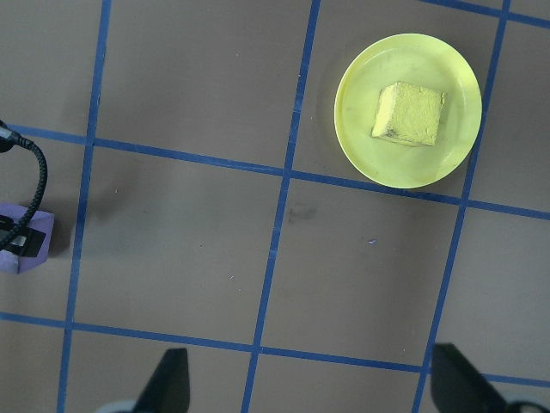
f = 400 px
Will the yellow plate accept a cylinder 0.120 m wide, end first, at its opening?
Yes.
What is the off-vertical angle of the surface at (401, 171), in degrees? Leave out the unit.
77
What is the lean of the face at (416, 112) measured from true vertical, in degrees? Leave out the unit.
88
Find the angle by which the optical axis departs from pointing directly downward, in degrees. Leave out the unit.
9
